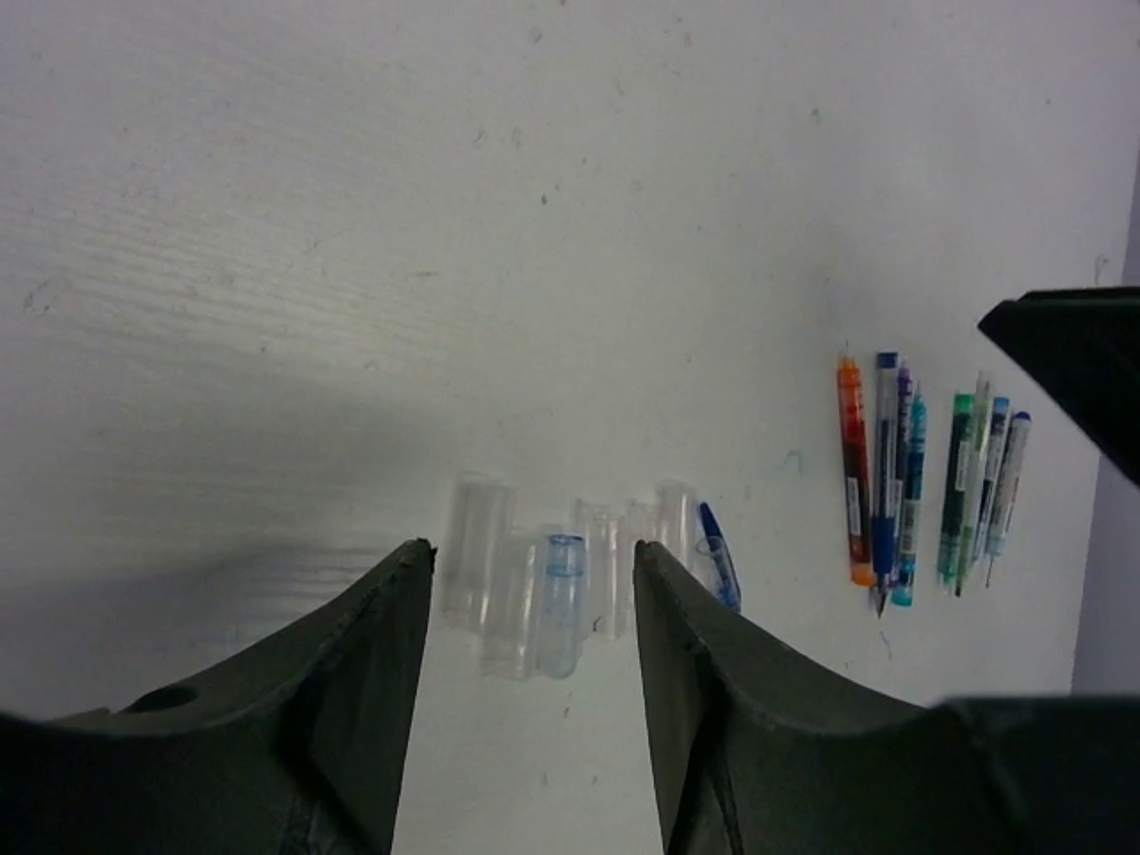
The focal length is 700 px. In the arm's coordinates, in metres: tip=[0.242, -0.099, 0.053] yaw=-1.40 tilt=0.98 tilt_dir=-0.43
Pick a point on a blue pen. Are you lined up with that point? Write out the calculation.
Blue pen: at (887, 360)
Spot straight below the gripper: (430, 511)
Offset right in the picture ≈ 0.256 m
Offset up in the picture ≈ 0.044 m
Picture right, in the arm's axes = (cos(yaw), sin(yaw)) = (cos(-1.40), sin(-1.40)) = (0.170, -0.985)
Picture up, in the arm's axes = (-sin(yaw), cos(yaw)) = (0.985, 0.170)
Move = offset right × picture right + offset up × picture up = 0.256 × (0.170, -0.985) + 0.044 × (0.985, 0.170) = (0.087, -0.245) m
Goal = tip + move = (0.242, -0.099) + (0.087, -0.245) = (0.329, -0.344) m
Length of the move = √(0.087² + (-0.245)²) = 0.260 m
Lined up (within 0.02 m)? 0.260 ≥ 0.02, so no
